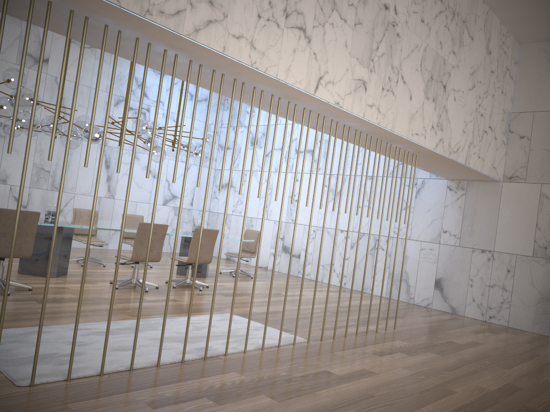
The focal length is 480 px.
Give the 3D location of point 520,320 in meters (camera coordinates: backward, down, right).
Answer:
(-8.05, 1.94, 4.15)

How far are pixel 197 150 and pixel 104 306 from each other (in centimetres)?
354

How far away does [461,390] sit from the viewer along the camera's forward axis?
4256 millimetres

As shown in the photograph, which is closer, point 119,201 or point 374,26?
point 374,26

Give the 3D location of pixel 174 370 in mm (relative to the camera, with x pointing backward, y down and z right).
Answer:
(-3746, 1299, -792)

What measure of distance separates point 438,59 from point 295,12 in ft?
9.42

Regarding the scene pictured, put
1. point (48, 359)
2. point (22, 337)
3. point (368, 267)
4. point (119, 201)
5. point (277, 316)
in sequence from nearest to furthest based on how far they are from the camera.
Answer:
point (48, 359), point (22, 337), point (277, 316), point (368, 267), point (119, 201)

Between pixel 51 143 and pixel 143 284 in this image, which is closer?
pixel 51 143

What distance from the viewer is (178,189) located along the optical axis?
1306 centimetres

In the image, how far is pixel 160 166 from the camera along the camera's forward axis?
365 centimetres

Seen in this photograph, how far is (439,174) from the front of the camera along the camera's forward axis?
8.60 metres

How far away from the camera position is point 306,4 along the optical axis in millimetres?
4315

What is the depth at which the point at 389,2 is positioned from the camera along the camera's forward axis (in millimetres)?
5312

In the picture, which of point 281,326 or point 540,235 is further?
point 540,235

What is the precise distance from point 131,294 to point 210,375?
10.4ft

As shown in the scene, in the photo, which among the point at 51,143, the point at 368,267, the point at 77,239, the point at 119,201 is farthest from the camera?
the point at 119,201

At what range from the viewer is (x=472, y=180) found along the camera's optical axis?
8.85 m

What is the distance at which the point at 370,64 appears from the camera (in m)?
5.14

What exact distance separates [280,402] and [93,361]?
1472 mm

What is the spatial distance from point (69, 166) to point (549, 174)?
9.73m

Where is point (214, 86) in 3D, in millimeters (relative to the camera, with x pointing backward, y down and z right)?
(-4673, -1172, -598)

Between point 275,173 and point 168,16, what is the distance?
9.04 m

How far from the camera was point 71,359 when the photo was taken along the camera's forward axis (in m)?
3.26
